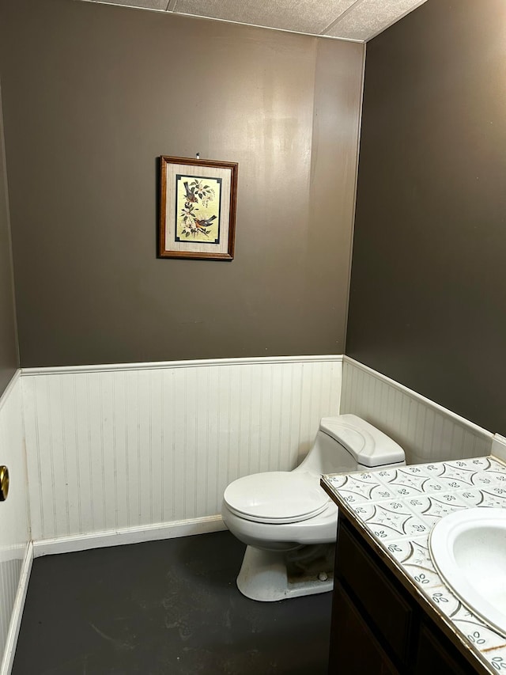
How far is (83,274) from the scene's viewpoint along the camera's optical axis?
218 cm

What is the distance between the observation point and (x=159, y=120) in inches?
84.7

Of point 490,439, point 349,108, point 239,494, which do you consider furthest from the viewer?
point 349,108

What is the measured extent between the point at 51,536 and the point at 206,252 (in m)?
1.53

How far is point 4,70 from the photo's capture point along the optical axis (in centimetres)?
194

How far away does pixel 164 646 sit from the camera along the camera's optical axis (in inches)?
72.5

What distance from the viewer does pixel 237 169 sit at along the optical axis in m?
2.28

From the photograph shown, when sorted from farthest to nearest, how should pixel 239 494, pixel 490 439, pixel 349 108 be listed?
pixel 349 108 → pixel 239 494 → pixel 490 439

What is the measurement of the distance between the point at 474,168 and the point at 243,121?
105cm

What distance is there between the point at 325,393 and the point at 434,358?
0.81 metres

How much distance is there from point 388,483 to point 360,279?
1274 millimetres

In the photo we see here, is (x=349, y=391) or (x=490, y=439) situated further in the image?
(x=349, y=391)

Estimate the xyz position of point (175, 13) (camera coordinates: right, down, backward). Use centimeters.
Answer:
(-33, -136, -208)

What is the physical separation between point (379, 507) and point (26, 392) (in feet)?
5.33

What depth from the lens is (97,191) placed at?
2.13m

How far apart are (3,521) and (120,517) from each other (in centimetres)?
88

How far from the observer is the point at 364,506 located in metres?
1.28

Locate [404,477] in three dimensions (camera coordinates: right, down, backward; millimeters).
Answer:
(440, 407, -1440)

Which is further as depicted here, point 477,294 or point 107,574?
point 107,574

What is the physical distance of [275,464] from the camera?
8.64 feet

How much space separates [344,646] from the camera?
52.5 inches

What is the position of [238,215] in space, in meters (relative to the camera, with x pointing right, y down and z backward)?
(-0.07, -0.57, -2.34)

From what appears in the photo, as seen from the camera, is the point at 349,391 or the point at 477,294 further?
the point at 349,391
